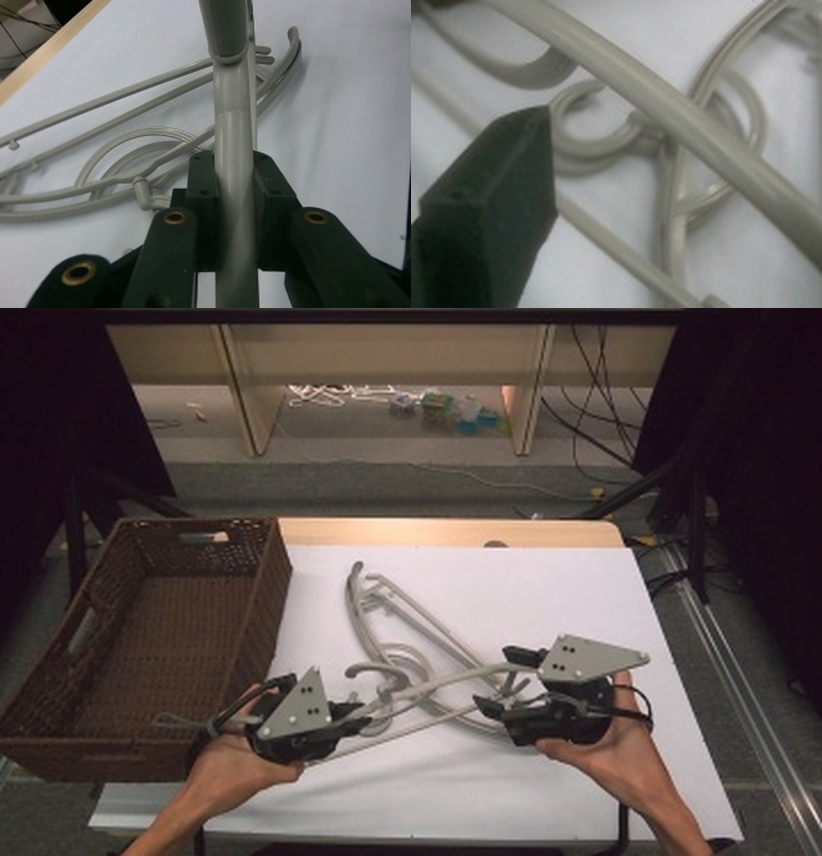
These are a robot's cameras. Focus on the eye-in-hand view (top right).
Measured from the camera, point column 468, row 234 is 6.9 cm away.
The distance separating point column 549, row 178 and point column 729, row 292 is roughly 19.0 cm.
Of the pair point column 549, row 178 and point column 596, row 106, the one farther out is point column 596, row 106.
As far as I can tell, point column 713, row 70 is 34.3 cm from the camera.
From where the picture was taken, point column 701, row 61 is about 36.9 cm away.
